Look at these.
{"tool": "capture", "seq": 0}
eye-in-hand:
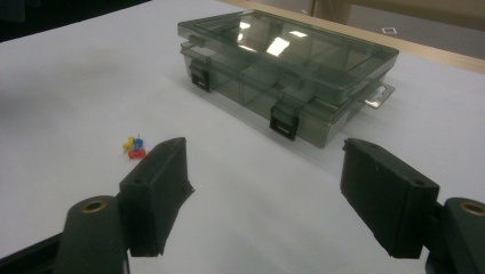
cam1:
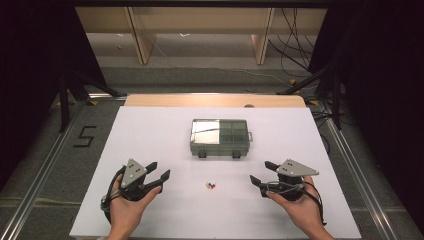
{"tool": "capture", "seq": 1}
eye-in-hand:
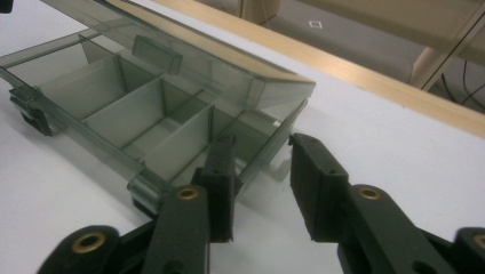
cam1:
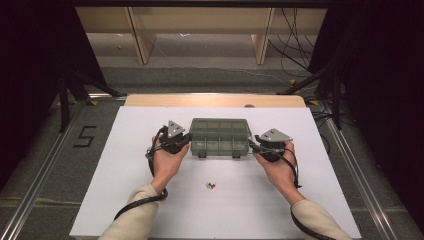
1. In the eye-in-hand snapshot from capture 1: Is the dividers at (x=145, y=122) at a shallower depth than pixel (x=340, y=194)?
No
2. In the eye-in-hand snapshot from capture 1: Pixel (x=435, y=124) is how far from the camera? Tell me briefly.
Around 26.0 cm.
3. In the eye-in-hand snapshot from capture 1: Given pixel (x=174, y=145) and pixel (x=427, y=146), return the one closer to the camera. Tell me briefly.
Pixel (x=174, y=145), it seems.
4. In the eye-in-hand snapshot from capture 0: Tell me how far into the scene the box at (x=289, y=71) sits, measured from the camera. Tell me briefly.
21.1 cm or so.
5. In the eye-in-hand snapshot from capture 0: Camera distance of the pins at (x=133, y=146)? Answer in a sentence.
I'd say 22.5 cm.
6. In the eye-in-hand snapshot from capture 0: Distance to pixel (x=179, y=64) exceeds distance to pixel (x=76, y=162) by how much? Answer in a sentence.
Pixel (x=179, y=64) sits 12.2 cm further back.
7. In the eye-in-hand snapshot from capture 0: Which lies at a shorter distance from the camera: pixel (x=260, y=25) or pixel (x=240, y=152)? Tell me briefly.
Should be pixel (x=240, y=152).
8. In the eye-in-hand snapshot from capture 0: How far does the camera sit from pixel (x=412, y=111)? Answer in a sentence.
The depth is 26.0 cm.
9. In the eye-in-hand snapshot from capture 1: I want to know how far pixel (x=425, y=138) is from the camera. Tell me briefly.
24.2 cm from the camera.
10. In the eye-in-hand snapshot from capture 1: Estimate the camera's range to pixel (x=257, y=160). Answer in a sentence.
It's about 14.6 cm away.
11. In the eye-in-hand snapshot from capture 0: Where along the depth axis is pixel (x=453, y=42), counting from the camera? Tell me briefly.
189.0 cm or so.
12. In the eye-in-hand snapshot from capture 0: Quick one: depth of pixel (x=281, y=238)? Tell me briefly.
Approximately 17.0 cm.
